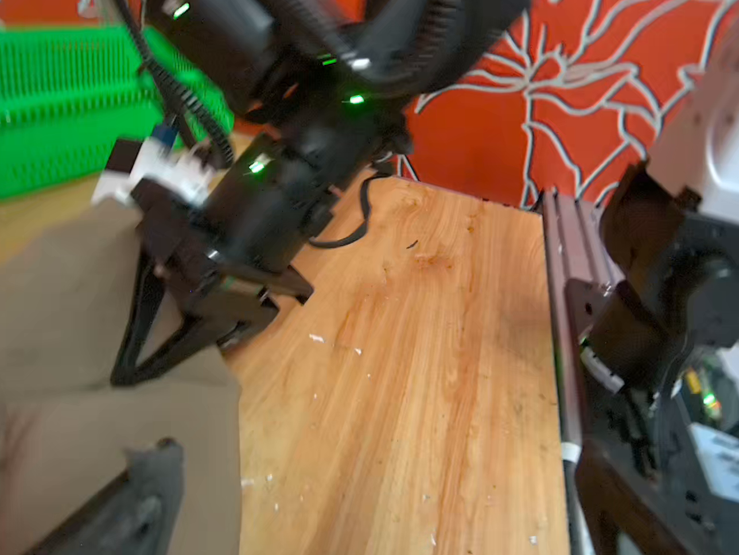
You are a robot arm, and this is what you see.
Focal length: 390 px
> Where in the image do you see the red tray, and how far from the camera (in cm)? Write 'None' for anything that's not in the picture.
None
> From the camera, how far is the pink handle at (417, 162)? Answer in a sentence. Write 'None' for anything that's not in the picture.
None
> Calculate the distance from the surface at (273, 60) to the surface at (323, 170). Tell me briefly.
Approximately 5.4 centimeters.
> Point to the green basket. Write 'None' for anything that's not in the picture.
(2, 104)
